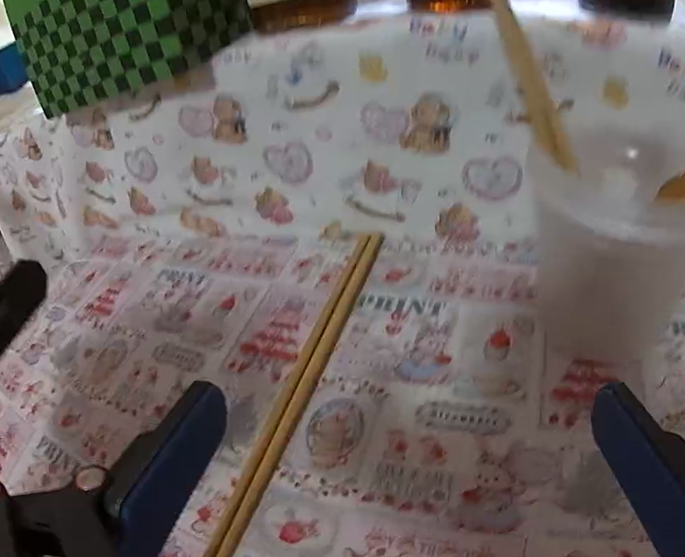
1. Please verify whether the lens is less than 18 in from point [271, 442].
Yes
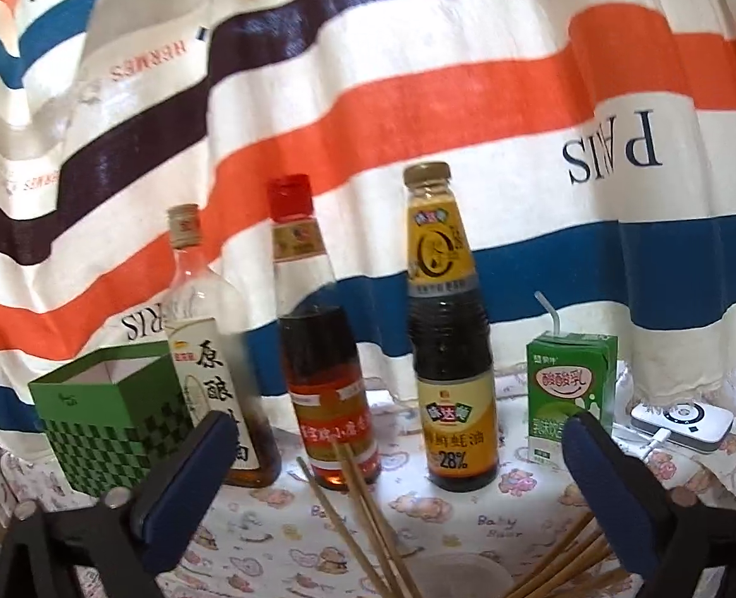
2. Please verify whether the lens is less than 4 in from point [529, 474].
No
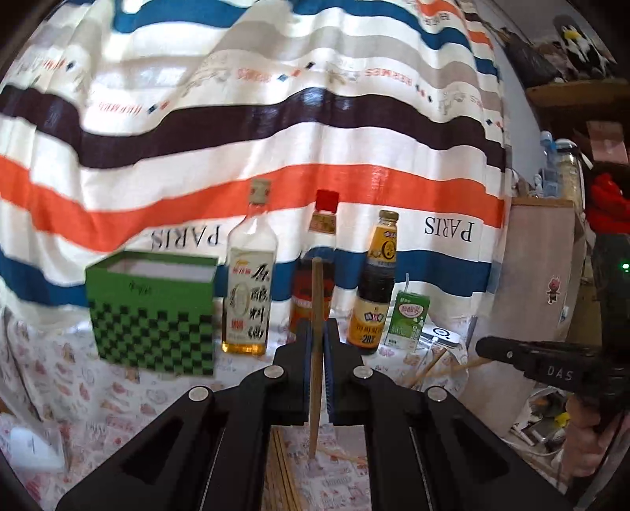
3. Please verify whether the lens is less than 5.9 in from point [330, 372].
Yes
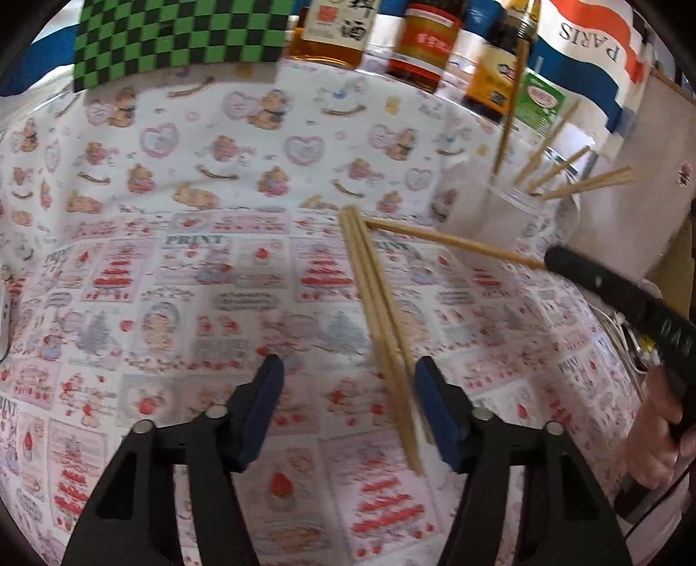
4. Please verify whether the lens is less than 6 in from point [195, 239].
No
